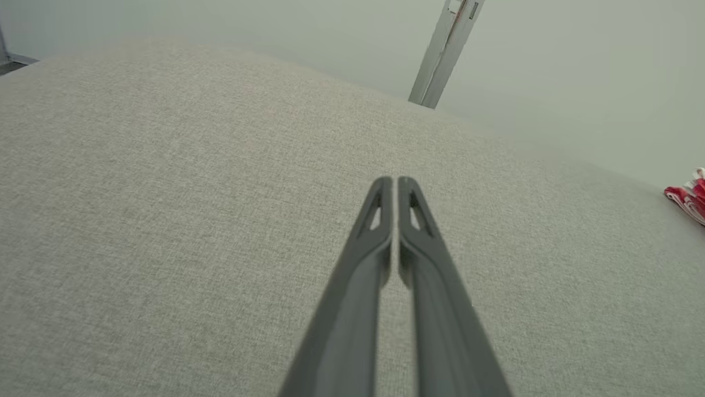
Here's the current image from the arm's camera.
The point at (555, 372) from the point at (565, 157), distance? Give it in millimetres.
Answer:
approx 379 mm
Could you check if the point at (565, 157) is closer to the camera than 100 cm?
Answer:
Yes.
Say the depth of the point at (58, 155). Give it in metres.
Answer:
0.244 m from the camera.
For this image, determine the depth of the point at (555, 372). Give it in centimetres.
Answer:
Estimated at 21.6 cm.
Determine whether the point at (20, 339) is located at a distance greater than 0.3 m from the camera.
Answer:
No.
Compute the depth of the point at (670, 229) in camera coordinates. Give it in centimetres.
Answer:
Roughly 39.6 cm.
